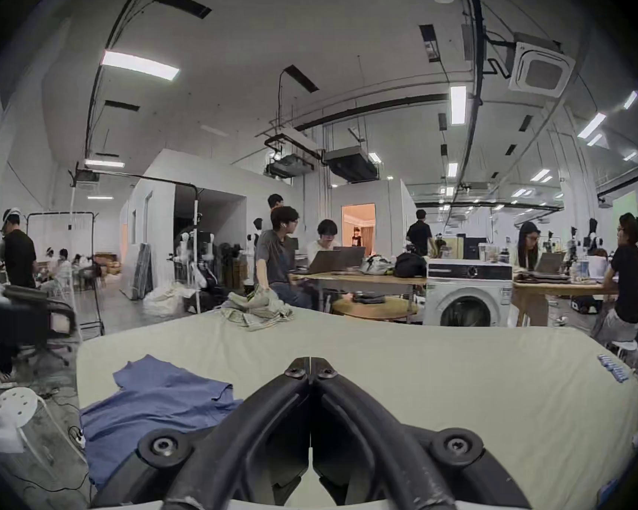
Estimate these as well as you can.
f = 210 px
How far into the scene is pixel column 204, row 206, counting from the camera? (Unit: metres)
5.22
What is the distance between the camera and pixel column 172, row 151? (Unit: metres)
3.37
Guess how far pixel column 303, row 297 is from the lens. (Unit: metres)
1.70
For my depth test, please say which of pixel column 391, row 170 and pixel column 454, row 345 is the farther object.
pixel column 391, row 170
